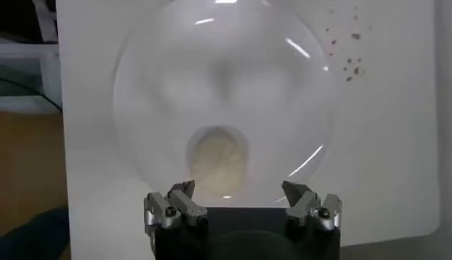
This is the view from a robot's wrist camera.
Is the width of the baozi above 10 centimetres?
no
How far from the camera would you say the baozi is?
The camera is 33.7 centimetres from the baozi.
